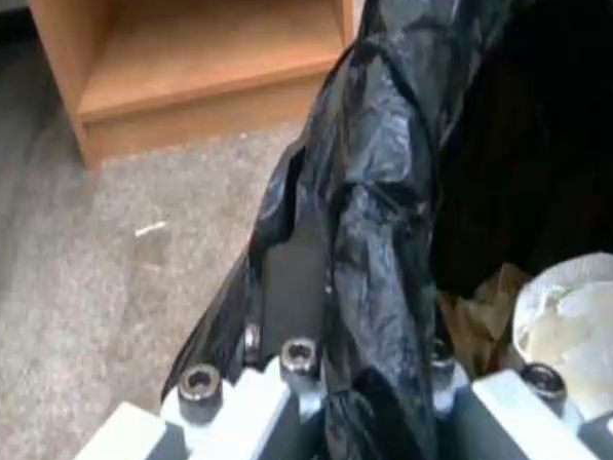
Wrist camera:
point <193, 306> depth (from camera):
0.554 meters
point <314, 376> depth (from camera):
0.095 meters
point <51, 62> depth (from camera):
0.650 meters
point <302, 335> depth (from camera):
0.101 meters
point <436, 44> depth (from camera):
0.107 meters
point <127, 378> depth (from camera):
0.512 meters
